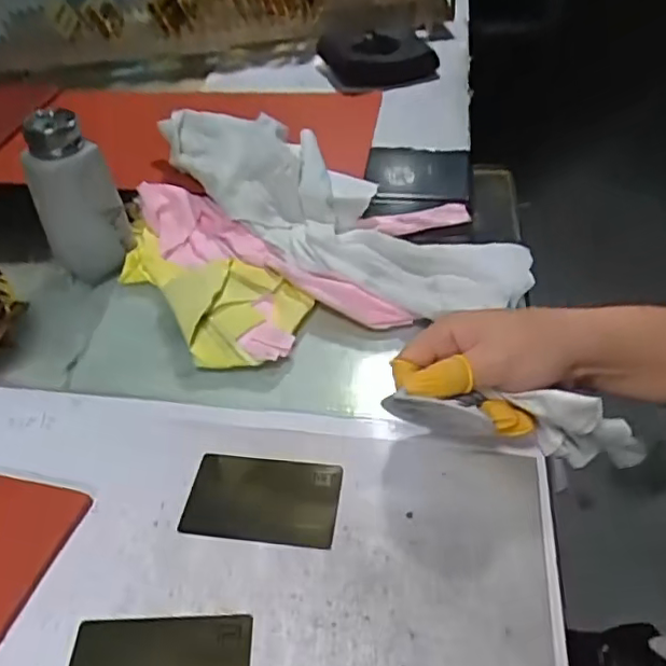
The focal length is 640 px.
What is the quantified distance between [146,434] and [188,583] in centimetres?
10.6

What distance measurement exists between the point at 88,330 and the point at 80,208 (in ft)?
0.32

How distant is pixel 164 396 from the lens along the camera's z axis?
1.403 ft

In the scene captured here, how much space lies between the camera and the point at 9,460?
0.40 metres

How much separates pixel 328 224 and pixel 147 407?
214mm

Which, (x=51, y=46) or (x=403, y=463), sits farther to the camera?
(x=51, y=46)

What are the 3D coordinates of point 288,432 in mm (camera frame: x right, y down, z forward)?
(-28, 62, 395)

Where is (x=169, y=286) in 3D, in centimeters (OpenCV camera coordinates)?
(-12.8, -3.7, 49.8)

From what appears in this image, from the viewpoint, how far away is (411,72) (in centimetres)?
71.7

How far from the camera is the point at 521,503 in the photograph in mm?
348

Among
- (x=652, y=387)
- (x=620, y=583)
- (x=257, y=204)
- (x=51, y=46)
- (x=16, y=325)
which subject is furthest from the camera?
(x=620, y=583)

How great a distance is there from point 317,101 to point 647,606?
2.982ft

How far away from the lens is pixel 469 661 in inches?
11.47

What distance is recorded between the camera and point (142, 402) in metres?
0.42

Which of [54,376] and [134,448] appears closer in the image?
[134,448]

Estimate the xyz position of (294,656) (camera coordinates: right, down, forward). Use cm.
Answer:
(-1.8, 15.1, 29.7)

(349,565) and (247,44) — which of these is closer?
(349,565)

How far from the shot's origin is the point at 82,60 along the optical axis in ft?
2.63

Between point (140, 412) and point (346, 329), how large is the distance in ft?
0.51

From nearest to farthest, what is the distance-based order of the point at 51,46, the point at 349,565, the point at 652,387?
the point at 349,565, the point at 652,387, the point at 51,46

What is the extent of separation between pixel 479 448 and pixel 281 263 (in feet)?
0.72

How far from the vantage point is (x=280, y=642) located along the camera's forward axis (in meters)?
0.30

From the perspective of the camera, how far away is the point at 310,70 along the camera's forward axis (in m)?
0.76
